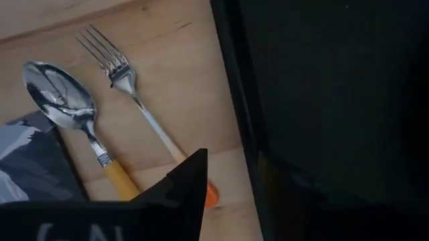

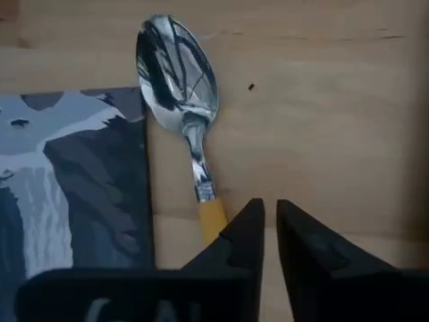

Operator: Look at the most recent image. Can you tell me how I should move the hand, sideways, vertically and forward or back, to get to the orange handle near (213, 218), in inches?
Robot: 1.1 in to the left, then 1.0 in down, then 1.5 in forward
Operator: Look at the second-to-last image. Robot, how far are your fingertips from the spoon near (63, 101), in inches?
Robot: 5.9 in
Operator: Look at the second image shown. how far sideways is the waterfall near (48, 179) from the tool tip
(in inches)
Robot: 4.8 in to the left
